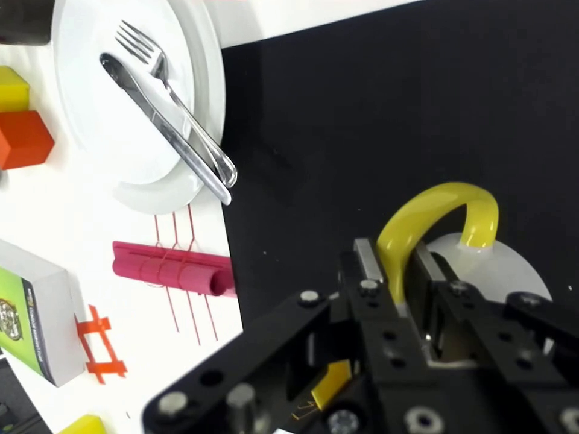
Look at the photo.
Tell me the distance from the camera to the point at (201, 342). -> 0.461m
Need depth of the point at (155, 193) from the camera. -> 0.401m
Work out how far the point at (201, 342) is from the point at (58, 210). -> 0.269m
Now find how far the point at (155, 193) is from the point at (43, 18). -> 0.223m
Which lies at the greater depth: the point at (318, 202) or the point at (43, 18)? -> The point at (43, 18)
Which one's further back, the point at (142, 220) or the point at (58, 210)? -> The point at (58, 210)
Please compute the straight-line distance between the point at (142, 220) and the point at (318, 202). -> 0.230m
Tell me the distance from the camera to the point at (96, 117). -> 0.428m
